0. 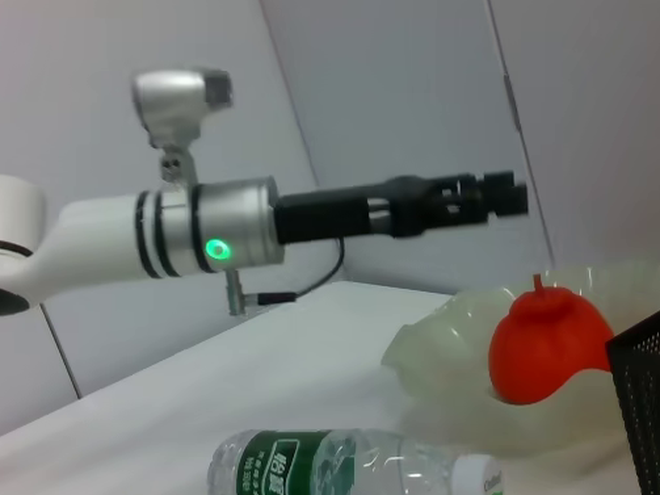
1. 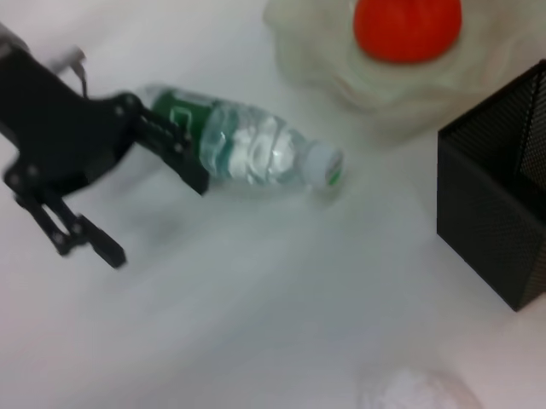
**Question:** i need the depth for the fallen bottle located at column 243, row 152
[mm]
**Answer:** ~372 mm

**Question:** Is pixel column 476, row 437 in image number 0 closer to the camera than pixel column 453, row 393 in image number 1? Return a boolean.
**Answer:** false

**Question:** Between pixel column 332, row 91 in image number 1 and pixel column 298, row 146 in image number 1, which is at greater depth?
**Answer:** pixel column 332, row 91 in image number 1

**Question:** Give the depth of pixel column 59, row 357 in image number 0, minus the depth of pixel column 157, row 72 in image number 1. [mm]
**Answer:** 375 mm

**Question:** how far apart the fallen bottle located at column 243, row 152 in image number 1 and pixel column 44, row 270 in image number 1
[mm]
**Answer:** ~191 mm

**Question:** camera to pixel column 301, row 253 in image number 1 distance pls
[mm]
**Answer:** ~369 mm

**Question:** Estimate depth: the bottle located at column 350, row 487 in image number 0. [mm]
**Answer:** ~435 mm

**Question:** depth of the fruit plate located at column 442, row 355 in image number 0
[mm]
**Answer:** ~606 mm

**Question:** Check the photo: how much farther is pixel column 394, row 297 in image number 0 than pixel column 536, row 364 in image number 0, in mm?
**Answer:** ~364 mm

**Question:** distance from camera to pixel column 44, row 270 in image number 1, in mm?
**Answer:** ~418 mm

